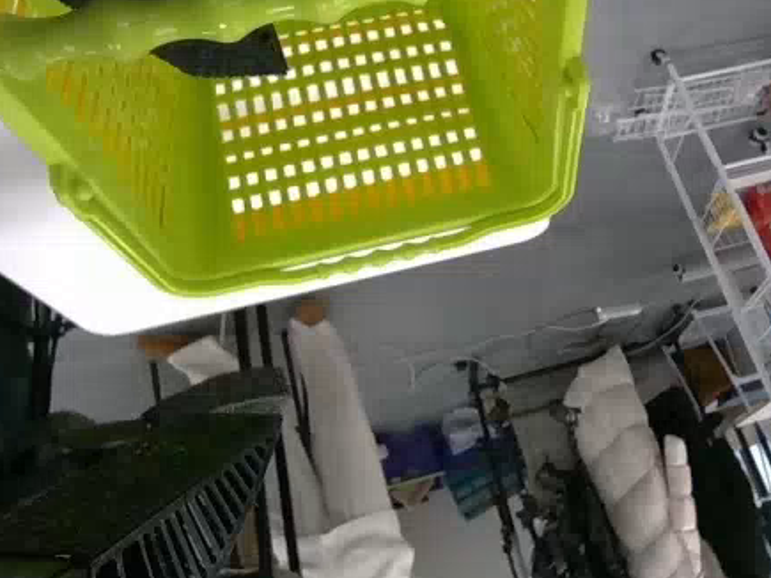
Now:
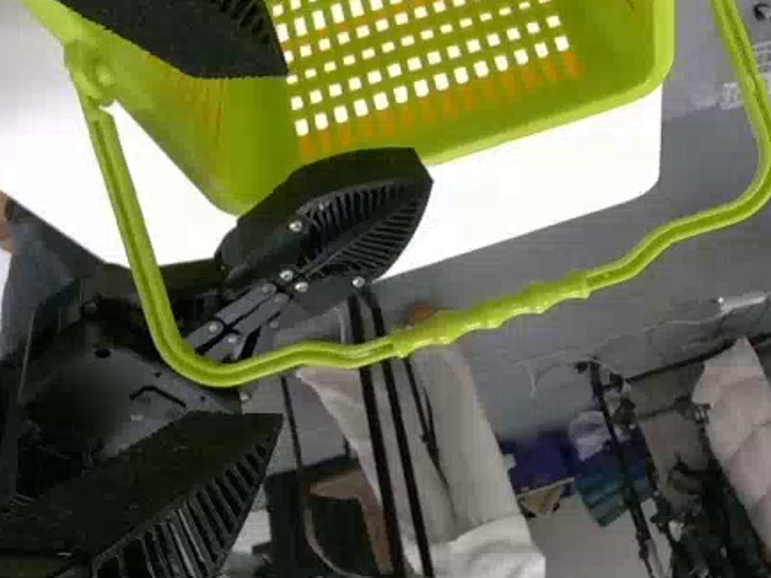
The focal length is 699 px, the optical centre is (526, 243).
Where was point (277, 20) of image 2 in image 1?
[219, 100]
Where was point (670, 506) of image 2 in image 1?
[536, 503]
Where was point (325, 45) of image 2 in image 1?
[264, 129]
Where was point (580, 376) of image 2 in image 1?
[459, 374]
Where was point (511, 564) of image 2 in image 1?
[381, 558]
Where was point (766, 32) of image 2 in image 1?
[660, 77]
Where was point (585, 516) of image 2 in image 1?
[453, 510]
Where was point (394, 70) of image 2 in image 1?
[326, 161]
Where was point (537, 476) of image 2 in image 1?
[410, 468]
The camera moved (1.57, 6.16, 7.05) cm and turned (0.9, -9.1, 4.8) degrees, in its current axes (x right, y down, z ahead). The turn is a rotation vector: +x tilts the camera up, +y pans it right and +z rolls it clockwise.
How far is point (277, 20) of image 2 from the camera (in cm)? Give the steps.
Same point in image 1: (219, 100)
Lens distortion: small
With the camera's turn undone = (219, 100) rotated by (-0.9, 9.1, -4.8) degrees = (335, 139)
Parallax in y = 139 - 20 = 119 px
Pixels from centre = 139 - 243 = -104 px
Depth = (focal length · move down - pixels from centre · move ahead) / parallax = (699 · 6.16 - (-104) · 7.05) / 119 = (4305.84 - (-733.2)) / 119 = 5039.04 / 119 = 42.3 cm
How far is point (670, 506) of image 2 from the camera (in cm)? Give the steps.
Same point in image 1: (536, 503)
Lens distortion: small
With the camera's turn undone = (536, 503) rotated by (-0.9, 9.1, -4.8) degrees = (671, 514)
Parallax in y = 514 - 506 = 8 px, too small to triangulate
Depth ≈ 304.8 cm
